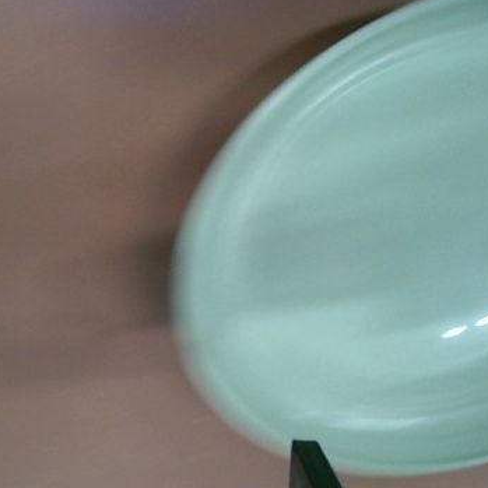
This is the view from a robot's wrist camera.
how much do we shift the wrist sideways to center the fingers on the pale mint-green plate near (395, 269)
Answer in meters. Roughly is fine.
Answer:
0.10 m to the right
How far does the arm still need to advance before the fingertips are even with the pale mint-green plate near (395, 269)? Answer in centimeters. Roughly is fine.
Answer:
5 cm
